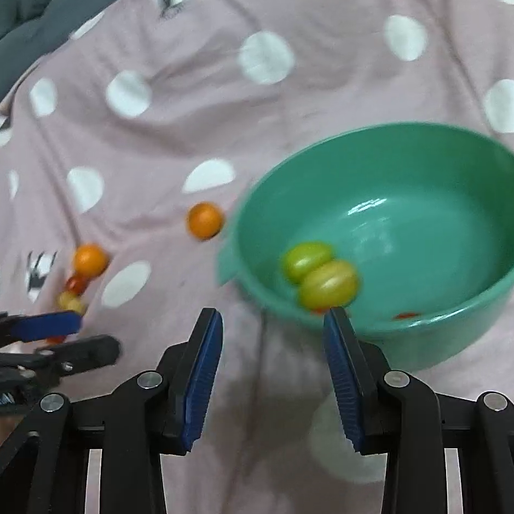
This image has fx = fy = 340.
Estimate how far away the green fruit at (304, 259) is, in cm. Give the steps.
Real span ≈ 3.9 cm
Endpoints: (284, 274), (325, 244)
Span in pixels = √((325 - 284)² + (274 - 244)²) = 51 px
Distance = focal length · real span / span in pixels = 340 · 3.9 / 51 = 26.0 cm
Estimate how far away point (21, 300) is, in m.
0.377
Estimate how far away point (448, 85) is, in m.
0.357
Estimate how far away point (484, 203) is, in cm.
22.9
